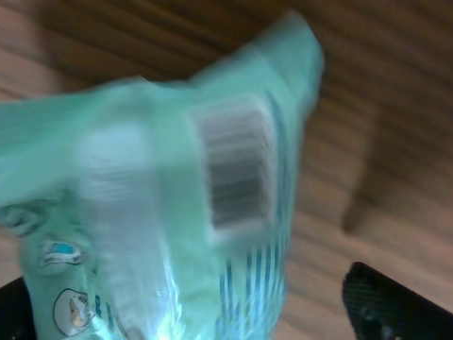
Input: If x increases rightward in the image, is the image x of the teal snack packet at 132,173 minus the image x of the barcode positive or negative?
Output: Negative.
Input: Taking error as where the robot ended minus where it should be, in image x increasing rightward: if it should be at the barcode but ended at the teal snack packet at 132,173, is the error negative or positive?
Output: Negative.
